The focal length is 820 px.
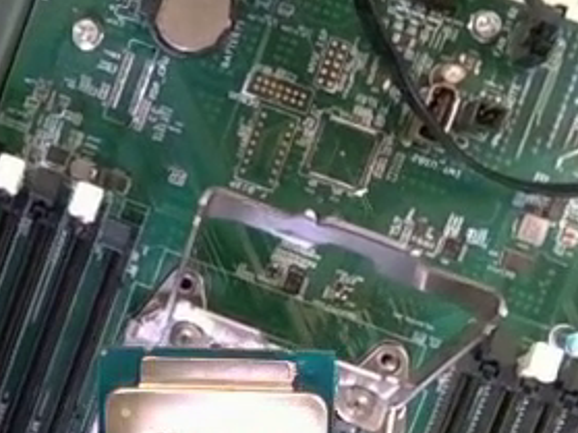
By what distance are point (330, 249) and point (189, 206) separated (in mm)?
38

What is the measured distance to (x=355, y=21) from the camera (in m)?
0.214

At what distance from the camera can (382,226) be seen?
0.215 metres

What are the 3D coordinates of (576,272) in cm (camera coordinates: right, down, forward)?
(7.1, 1.4, 21.9)

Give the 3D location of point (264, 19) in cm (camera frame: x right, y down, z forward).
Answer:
(-0.7, -5.0, 21.2)

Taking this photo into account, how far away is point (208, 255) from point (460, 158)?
0.066 meters

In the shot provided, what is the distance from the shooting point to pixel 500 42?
217 mm

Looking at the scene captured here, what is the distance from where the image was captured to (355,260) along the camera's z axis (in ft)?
0.704

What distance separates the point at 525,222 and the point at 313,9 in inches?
2.97

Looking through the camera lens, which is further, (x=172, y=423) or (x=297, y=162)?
(x=297, y=162)

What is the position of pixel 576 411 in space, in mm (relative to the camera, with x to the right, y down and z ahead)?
(69, 47, 209)

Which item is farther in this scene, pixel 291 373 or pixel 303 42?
pixel 303 42

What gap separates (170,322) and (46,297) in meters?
0.034

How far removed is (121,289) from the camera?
209 millimetres

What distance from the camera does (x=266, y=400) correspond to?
14.3cm

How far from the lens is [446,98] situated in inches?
7.96

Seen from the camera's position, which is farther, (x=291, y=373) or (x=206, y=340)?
(x=206, y=340)

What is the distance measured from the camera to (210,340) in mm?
207

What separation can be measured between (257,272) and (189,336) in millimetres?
24

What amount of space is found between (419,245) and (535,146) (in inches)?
1.49

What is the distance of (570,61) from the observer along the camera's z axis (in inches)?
8.58
